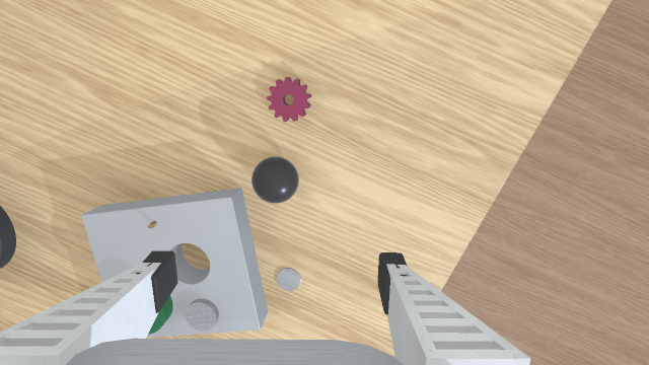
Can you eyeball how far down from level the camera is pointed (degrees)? 74 deg.
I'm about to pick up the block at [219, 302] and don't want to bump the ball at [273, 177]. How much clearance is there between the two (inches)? 0.7 inches.
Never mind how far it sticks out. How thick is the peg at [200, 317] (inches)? 1.2 inches.
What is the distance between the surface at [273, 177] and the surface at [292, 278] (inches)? 4.5 inches.
